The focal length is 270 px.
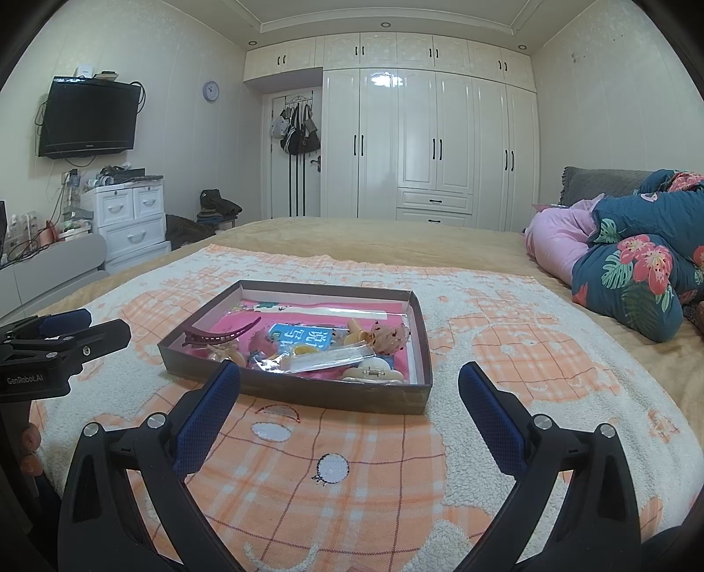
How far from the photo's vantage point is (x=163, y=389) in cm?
22.7

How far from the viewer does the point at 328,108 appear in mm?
2355

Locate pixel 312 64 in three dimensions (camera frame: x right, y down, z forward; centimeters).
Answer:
(-40.5, -245.4, 215.9)

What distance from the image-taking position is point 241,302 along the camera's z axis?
450 mm

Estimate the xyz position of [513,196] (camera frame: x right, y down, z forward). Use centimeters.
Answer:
(169.9, -97.0, 231.0)

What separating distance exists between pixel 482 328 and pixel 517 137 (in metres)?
2.83

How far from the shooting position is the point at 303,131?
2.86 metres

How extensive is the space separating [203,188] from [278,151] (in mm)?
1295

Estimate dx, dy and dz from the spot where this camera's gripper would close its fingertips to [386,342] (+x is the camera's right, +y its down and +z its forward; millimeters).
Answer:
(39, 20, 156)

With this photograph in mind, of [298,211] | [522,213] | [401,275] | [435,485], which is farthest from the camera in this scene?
[298,211]

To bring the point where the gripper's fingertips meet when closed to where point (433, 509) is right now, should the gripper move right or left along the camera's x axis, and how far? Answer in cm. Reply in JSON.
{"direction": "right", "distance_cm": 5.6}

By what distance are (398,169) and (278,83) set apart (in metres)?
1.90

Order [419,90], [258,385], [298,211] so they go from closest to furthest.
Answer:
[258,385]
[419,90]
[298,211]

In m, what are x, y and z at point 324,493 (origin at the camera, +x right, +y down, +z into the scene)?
(-0.017, 0.143, 0.151)

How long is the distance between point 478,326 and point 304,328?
26.3cm

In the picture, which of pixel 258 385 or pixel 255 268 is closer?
pixel 258 385

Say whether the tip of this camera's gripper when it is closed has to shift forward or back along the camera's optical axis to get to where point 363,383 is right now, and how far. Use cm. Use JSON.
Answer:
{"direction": "forward", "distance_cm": 9.6}

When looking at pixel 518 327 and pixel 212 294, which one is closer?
pixel 518 327

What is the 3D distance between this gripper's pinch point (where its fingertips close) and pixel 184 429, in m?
0.09

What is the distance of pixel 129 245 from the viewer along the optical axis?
1.17m

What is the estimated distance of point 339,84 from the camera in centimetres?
223.2

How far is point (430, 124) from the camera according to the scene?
7.374 feet

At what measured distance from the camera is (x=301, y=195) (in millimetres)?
3224

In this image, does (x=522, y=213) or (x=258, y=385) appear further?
(x=522, y=213)

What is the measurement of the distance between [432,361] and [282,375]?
18.0cm

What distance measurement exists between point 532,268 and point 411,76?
2.48 meters

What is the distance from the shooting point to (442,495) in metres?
0.14
